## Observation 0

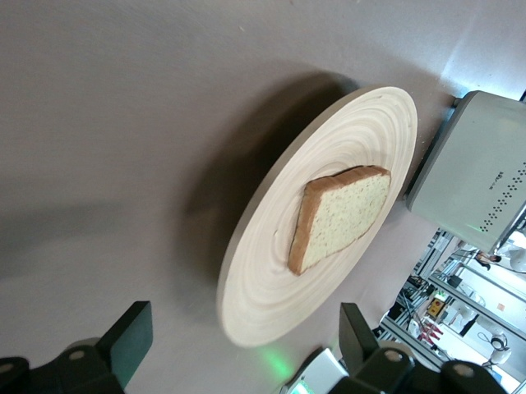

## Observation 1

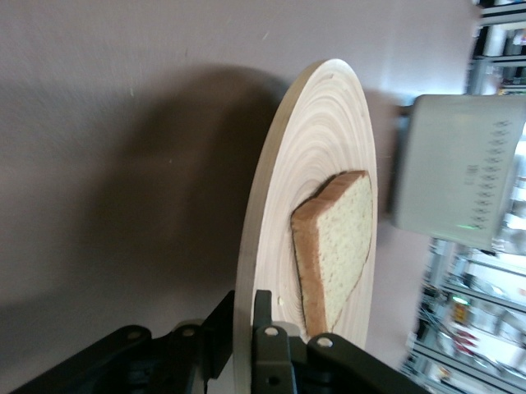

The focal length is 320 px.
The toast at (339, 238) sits 0.249 meters from the camera.
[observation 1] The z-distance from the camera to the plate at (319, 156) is 0.238 meters.
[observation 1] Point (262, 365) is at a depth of 0.092 meters.
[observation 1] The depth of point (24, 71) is 0.123 meters.
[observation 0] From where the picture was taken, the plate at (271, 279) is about 0.318 meters away.
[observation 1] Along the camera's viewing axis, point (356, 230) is 0.283 meters out.
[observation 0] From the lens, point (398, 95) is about 0.277 meters away.
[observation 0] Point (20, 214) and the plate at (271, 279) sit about 0.220 meters from each other.
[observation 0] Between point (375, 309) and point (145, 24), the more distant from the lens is point (375, 309).
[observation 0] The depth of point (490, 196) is 0.499 meters.
